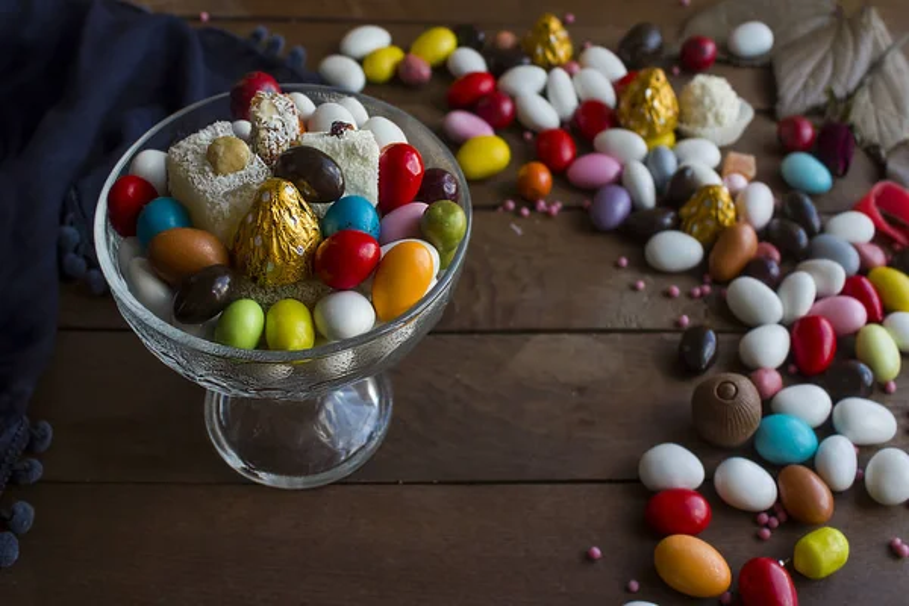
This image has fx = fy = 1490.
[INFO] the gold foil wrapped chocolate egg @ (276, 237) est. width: 0.03 m
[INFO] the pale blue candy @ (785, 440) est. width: 0.02 m
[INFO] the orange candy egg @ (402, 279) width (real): 0.02 m
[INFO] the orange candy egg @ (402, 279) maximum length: 0.03 m
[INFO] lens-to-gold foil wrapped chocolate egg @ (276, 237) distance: 0.51 m
